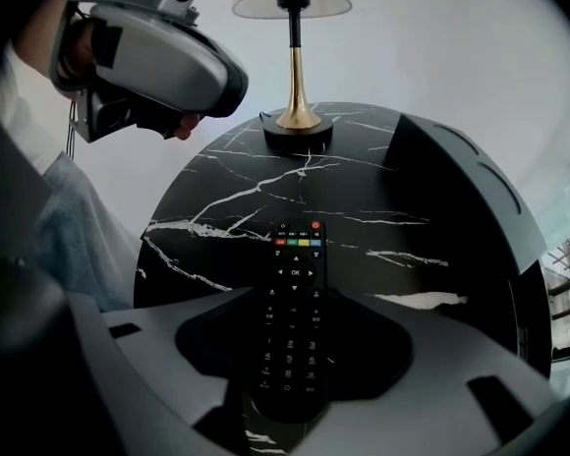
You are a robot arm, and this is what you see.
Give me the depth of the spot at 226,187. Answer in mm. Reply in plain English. Roughly 193 mm from the viewpoint.
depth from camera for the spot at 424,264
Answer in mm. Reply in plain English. About 108 mm.
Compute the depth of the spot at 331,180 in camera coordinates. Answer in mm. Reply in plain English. The depth is 176 mm.
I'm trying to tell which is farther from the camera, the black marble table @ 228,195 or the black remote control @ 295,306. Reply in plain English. The black marble table sits farther back.
